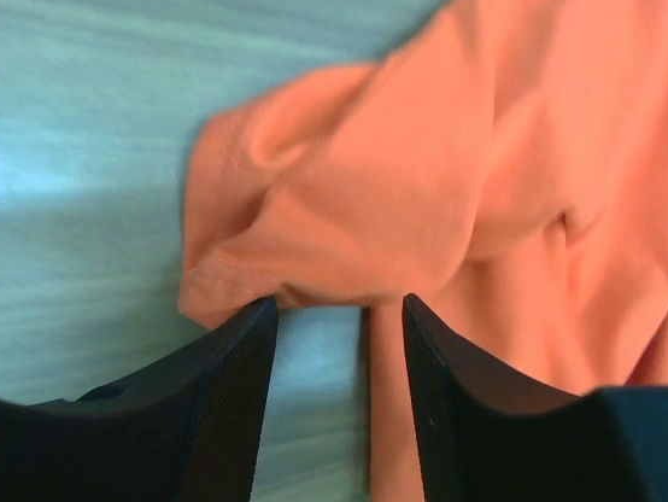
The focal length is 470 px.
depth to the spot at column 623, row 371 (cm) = 21.5
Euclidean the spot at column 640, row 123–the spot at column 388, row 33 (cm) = 14.4
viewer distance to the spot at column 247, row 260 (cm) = 14.6
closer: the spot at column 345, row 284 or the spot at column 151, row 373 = spot at column 151, row 373
